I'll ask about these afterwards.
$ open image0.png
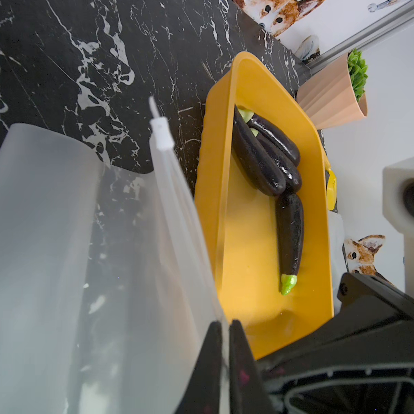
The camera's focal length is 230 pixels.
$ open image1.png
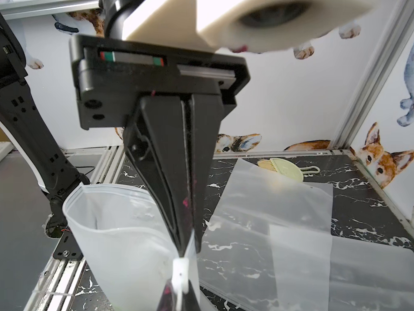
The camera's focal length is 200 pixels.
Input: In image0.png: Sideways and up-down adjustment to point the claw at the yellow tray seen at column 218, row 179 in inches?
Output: 0.3 in left, then 0.2 in up
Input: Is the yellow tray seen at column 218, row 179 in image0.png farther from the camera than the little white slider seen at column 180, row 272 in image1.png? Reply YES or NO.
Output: YES
